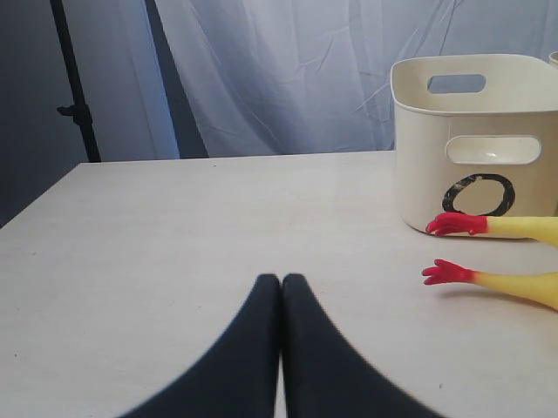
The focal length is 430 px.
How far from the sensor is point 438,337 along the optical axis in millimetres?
350

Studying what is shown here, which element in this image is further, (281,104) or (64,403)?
(281,104)

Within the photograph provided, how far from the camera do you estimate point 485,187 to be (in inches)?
16.52

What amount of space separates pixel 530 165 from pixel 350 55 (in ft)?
1.442

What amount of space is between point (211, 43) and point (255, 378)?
2.864ft

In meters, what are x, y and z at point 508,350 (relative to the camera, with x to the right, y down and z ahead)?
(0.177, 0.124, 0.333)

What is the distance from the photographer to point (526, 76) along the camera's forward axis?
545mm

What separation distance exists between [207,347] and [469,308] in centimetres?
22.7

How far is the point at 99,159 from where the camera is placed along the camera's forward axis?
84.8 centimetres

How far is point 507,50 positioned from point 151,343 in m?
0.702

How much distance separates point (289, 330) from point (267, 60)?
0.787 m

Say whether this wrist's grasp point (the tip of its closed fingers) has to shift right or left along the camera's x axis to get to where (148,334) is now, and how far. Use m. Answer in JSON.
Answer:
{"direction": "left", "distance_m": 0.115}

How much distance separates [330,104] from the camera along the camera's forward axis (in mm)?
824

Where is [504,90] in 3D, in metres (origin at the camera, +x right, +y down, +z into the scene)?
(0.301, -0.132, 0.576)

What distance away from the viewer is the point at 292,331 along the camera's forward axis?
0.087m

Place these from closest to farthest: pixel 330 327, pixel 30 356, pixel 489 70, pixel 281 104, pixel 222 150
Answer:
1. pixel 330 327
2. pixel 30 356
3. pixel 489 70
4. pixel 281 104
5. pixel 222 150

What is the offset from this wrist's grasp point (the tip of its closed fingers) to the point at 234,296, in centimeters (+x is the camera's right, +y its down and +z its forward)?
(-4.3, 7.2, 29.4)

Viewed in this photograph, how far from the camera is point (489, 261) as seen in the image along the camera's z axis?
426 mm

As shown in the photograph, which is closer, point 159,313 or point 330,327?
point 330,327

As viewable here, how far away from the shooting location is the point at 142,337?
379 millimetres

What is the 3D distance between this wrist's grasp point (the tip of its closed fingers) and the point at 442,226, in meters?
0.288

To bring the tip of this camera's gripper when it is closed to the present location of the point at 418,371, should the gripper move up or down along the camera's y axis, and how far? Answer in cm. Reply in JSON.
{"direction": "down", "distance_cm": 10.5}

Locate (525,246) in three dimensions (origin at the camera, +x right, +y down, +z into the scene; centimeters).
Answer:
(25.2, 5.8, 44.2)

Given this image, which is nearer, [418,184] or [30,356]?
[30,356]

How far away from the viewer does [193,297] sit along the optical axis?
1.370ft

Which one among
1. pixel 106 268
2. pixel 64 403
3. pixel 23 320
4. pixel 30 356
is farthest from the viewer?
pixel 106 268

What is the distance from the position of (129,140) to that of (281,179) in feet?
2.176
